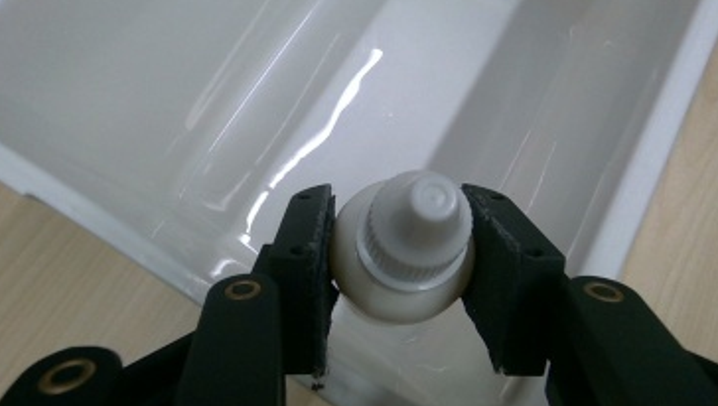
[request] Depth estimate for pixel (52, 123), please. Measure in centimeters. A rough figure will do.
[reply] 15cm
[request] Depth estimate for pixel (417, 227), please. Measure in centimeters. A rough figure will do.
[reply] 8cm
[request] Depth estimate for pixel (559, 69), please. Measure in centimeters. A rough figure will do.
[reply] 25cm
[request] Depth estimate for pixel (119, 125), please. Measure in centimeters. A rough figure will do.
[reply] 18cm
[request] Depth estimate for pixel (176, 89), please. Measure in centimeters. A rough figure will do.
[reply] 21cm
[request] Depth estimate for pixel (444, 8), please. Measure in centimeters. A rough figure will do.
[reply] 26cm
